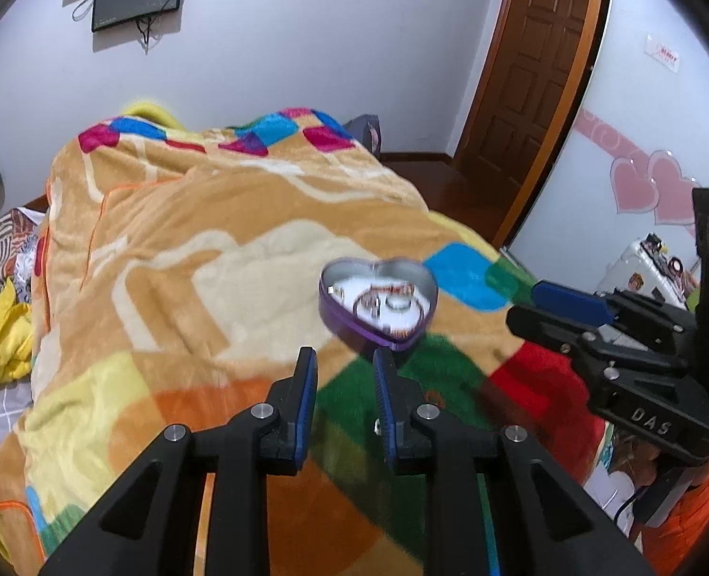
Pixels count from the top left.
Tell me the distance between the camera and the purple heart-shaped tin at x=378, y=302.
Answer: Depth: 23.9 cm.
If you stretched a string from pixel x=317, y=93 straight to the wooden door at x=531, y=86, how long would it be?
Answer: Estimated: 132.6 cm.
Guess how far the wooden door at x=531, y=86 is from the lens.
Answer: It's about 124.3 cm away.
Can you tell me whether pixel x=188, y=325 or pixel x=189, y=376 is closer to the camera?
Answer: Pixel x=189, y=376 is the nearer one.
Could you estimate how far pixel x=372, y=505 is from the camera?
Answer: 13.9 cm from the camera.
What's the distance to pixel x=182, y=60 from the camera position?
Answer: Around 80.5 cm.
